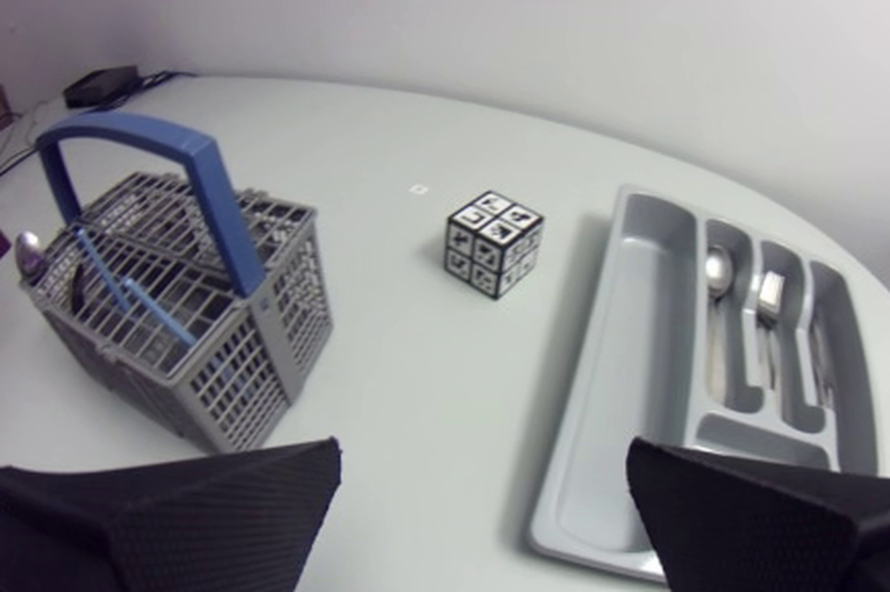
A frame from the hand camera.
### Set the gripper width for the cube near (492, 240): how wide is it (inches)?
3.4in

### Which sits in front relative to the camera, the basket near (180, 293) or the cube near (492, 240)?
the basket

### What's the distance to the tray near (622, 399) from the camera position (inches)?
14.0in

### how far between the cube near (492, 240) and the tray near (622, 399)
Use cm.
16.2cm

